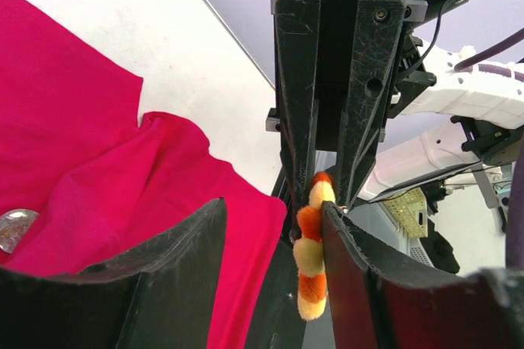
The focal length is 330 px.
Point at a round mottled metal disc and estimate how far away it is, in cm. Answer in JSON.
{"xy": [13, 224], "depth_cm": 30.3}
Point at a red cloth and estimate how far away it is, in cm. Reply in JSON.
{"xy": [61, 158], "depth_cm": 35.6}
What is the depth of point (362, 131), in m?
0.163
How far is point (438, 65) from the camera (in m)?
0.327
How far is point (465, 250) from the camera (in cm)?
182.5
